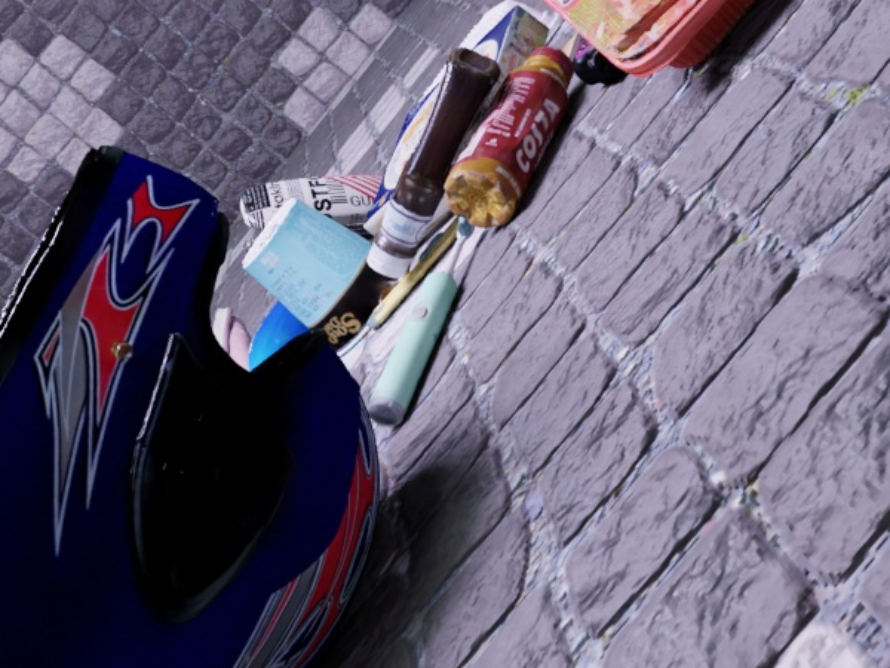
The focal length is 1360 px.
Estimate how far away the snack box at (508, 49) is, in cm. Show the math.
Endpoints: (508, 0), (375, 234)
Physical size ≈ 24.8 cm
Apparent size = √((508 − 375)² + (234 − 0)²) = 269 px
Distance = focal length × physical size ÷ apparent size = 1360 × 24.8 ÷ 269 = 125.4 cm
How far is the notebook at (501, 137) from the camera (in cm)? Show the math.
Endpoints: (555, 48), (468, 223)
Physical size ≈ 18.0 cm
Apparent size = √((555 − 468)² + (223 − 48)²) = 195 px
Distance = focal length × physical size ÷ apparent size = 1360 × 18.0 ÷ 195 = 125.5 cm
